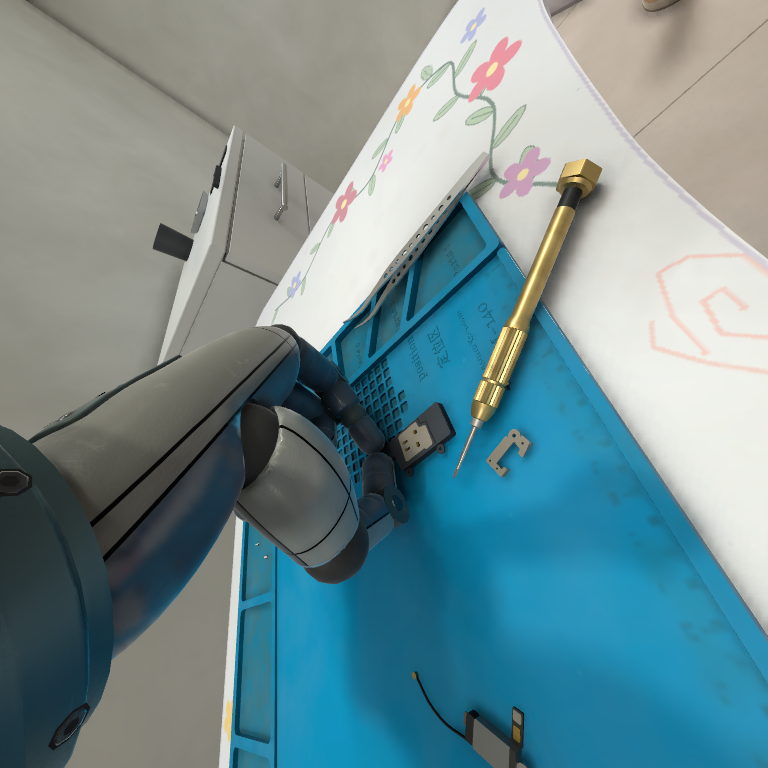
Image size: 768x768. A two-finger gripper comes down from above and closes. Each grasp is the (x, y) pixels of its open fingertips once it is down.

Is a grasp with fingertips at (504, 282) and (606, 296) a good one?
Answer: Yes

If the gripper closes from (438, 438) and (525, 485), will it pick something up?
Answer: No

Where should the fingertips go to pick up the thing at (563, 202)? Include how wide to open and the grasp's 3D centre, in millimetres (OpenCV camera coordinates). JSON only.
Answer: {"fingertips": [[502, 314], [574, 348]], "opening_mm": 34, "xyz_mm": [56, -20, 120]}

